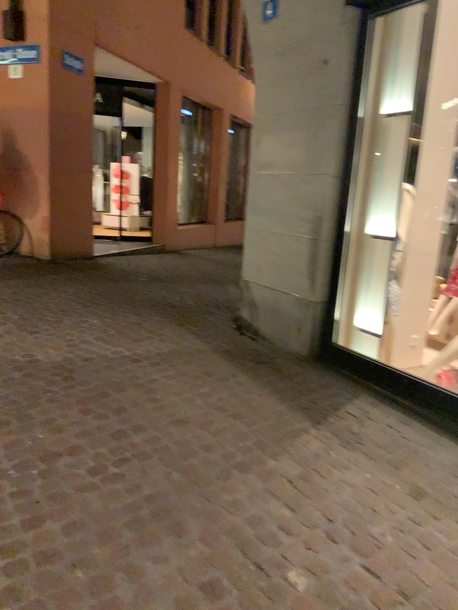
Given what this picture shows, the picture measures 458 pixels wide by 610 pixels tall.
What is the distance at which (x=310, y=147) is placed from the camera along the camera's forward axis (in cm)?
351

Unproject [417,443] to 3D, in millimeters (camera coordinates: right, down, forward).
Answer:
(1005, 770, 2691)

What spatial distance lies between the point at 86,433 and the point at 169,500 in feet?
2.16

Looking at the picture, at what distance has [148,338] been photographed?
12.8 feet

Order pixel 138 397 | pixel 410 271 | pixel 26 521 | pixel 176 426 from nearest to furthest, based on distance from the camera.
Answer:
pixel 26 521 → pixel 176 426 → pixel 138 397 → pixel 410 271

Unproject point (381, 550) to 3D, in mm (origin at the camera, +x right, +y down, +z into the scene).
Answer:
(571, 938, 1884)

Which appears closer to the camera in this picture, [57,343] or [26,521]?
[26,521]

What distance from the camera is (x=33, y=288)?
4875mm

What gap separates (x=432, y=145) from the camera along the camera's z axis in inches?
154

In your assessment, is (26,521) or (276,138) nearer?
(26,521)

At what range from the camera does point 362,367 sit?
133 inches

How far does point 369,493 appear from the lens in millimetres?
2223

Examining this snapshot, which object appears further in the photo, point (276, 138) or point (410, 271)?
point (410, 271)

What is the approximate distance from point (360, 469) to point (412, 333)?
2191 mm

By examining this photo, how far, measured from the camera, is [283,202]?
389cm

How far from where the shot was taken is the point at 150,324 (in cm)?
420

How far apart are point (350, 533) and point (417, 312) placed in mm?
2664

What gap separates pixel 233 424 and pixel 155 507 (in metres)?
0.81

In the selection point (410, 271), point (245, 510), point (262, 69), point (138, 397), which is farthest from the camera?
point (410, 271)

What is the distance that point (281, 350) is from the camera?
12.8 ft

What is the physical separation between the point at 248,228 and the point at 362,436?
196 cm

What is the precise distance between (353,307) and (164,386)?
156 centimetres

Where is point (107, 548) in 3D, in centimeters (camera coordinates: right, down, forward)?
(-42, 87, 176)
